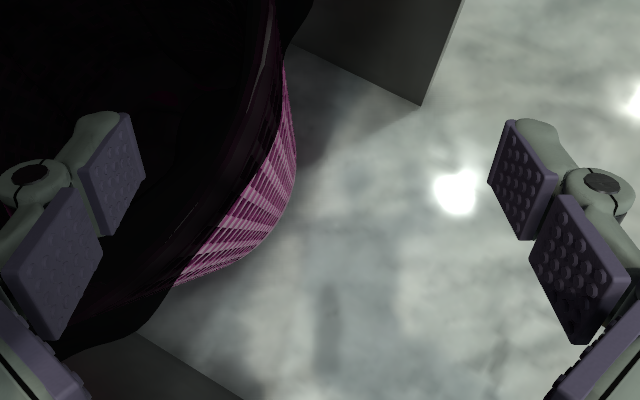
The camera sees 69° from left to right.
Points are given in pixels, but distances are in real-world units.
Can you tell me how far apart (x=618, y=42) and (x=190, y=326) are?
0.494 meters

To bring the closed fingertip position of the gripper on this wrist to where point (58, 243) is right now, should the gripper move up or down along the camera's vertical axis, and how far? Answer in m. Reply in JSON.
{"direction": "down", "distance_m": 0.025}

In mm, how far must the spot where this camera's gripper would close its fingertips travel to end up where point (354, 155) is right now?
317

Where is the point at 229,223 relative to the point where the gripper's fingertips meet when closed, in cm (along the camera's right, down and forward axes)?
(-4.6, 2.8, 9.9)

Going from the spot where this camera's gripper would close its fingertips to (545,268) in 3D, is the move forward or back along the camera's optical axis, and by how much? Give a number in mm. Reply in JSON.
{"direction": "back", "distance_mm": 28}

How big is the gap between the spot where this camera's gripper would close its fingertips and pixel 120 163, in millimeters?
55

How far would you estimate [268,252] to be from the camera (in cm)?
44.7

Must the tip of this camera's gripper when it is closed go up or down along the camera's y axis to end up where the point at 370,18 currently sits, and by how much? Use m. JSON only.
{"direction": "up", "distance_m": 0.119}

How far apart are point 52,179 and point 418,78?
341 millimetres

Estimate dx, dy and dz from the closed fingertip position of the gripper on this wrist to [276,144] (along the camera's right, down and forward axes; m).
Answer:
(-0.024, -0.015, 0.121)

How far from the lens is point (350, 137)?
456 mm

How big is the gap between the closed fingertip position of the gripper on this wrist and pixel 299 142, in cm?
32.4

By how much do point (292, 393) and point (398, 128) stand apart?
270 mm

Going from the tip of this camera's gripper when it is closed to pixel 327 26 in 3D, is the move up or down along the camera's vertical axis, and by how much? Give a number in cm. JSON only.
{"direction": "up", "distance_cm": 13.2}

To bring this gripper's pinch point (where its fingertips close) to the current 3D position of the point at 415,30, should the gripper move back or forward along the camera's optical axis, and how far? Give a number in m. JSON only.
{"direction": "forward", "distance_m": 0.189}

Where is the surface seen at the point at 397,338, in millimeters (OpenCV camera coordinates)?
(71, 127, 426)

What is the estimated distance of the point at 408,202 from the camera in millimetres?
442

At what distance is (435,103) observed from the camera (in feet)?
1.488

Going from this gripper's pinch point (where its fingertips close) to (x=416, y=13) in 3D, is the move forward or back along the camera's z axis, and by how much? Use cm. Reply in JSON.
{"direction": "forward", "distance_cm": 16.9}

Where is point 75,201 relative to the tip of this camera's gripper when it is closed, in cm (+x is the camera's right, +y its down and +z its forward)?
(-5.4, 1.6, -3.5)
